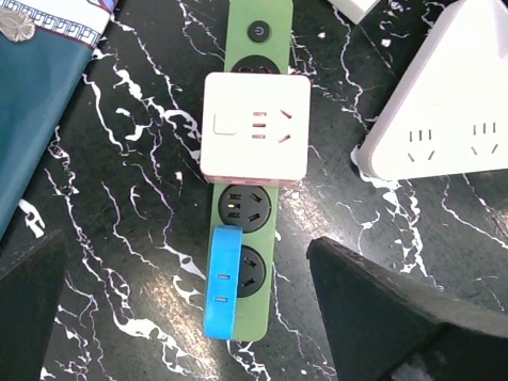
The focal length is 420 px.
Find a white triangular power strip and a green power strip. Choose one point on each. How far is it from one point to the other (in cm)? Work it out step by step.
White triangular power strip: pixel (458, 114), depth ≈ 27.5 cm
Green power strip: pixel (262, 15), depth ≈ 29.6 cm
Offset across the image ≈ 14.8 cm
Depth offset = 29.6 - 27.5 = 2.1 cm
Total distance = sqrt(offset across the image^2 + depth offset^2) = sqrt(14.8^2 + 2.1^2) = 14.9 cm
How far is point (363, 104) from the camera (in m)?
0.32
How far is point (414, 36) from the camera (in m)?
0.32
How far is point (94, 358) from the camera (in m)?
0.32
